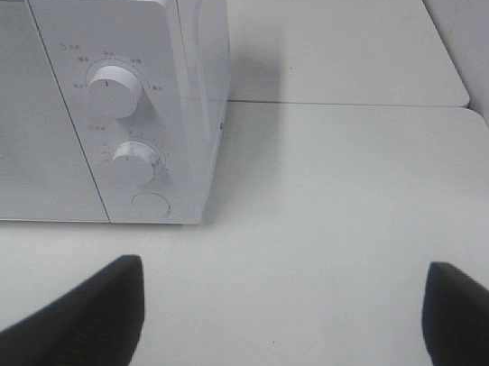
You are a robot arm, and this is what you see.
If the camera pans right, does the round button at pixel (115, 90) leave the frame later or earlier than whatever is at the centre right now?

earlier

If the photo were flipped horizontally, which side would the microwave at pixel (115, 59) be on, left or right?

right

If the gripper must move toward the round button at pixel (115, 90), should it shift left or right in this view?

left

